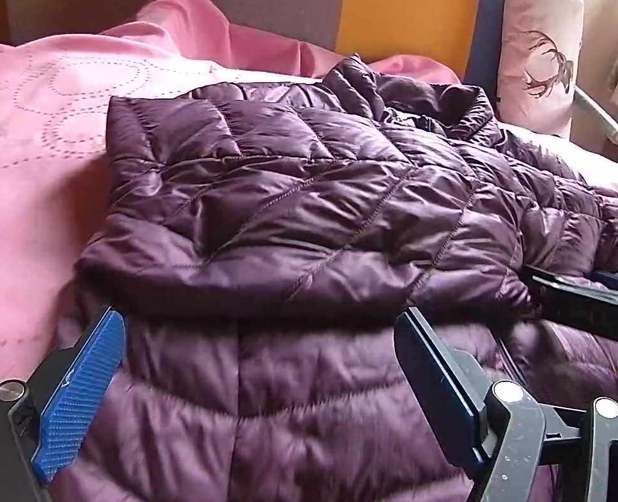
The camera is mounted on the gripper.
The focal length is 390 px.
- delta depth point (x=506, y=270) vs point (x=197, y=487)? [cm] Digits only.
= 7.8
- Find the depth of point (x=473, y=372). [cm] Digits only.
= 8.6
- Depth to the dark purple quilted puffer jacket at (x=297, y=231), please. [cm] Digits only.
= 18.5
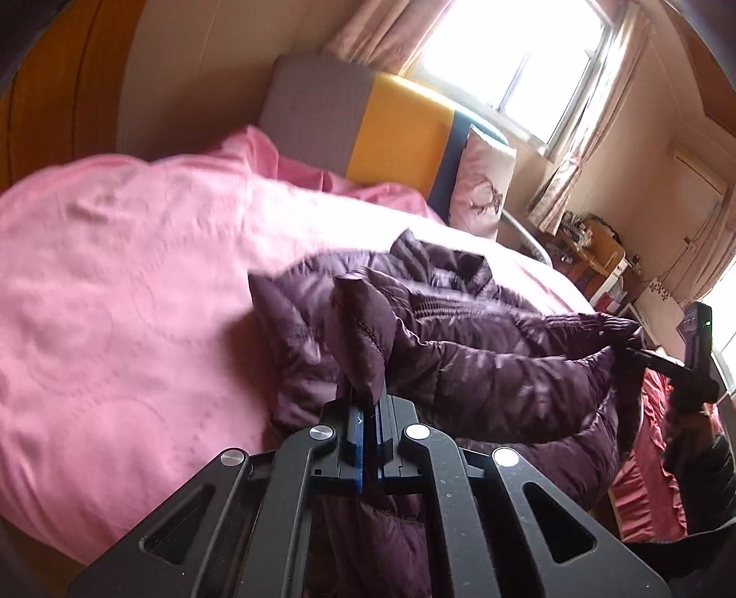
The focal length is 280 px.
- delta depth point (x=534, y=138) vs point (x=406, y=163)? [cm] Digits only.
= 38.0
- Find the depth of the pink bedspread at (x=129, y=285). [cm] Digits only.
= 20.7
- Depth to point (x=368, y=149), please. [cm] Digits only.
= 96.9
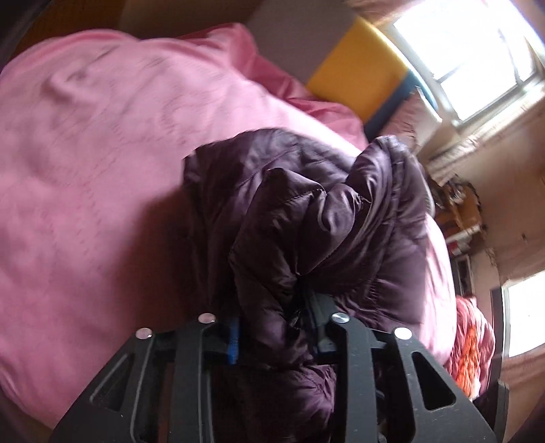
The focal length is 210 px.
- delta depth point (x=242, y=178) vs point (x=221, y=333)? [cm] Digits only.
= 4.9
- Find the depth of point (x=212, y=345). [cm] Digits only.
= 6.8
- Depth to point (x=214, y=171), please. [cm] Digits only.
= 13.5
